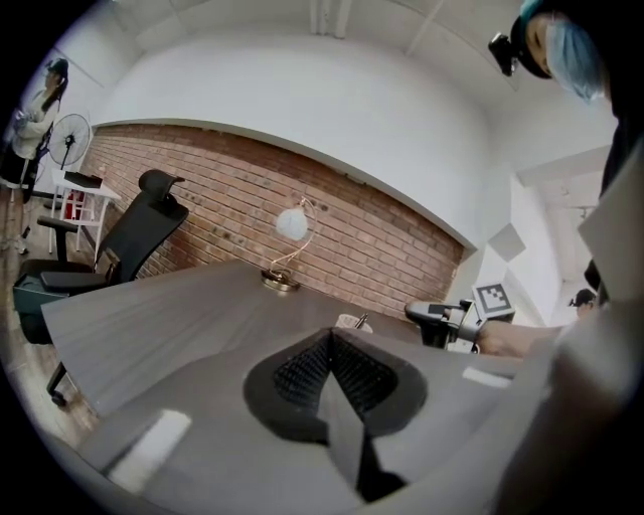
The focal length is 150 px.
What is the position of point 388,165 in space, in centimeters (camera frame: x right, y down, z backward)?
(34.3, -47.6, -68.9)

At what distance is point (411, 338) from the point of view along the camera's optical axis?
630 mm

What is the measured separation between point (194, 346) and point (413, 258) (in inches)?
41.27

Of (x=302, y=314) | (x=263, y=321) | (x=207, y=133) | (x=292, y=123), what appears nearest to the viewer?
(x=263, y=321)

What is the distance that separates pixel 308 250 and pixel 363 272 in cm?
33.7

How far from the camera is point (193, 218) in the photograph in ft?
2.43

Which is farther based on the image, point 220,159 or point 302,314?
point 220,159

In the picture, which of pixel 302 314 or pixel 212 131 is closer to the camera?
pixel 302 314

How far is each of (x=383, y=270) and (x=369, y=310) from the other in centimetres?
25.4

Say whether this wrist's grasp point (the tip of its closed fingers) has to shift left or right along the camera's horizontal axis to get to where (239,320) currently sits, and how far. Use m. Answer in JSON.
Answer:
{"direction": "left", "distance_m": 0.205}

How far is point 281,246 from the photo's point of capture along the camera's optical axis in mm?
803

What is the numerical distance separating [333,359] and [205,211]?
101.5 cm

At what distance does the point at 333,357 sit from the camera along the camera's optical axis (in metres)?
0.10

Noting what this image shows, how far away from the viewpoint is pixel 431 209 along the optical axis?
72.4 centimetres

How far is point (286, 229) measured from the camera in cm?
57.6

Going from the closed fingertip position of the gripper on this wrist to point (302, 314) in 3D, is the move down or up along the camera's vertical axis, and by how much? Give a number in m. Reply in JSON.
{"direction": "down", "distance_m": 0.146}

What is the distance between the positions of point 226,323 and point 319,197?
0.73 metres

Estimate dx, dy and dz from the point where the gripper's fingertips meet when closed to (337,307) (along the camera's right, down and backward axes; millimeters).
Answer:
(60, 192, -590)

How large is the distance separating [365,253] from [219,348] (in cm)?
78.2

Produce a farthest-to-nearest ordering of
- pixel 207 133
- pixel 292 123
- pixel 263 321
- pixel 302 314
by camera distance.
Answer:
pixel 207 133 > pixel 292 123 > pixel 302 314 > pixel 263 321

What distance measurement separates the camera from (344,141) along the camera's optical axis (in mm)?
662

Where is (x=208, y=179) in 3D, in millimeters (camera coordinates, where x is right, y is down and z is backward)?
(-696, -466, -735)

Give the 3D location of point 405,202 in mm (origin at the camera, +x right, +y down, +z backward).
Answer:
(463, -304, -774)

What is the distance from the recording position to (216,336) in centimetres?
23.3

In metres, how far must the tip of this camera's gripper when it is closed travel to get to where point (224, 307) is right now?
0.35

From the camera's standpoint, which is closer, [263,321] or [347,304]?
[263,321]

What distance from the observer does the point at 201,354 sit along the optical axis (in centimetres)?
17.9
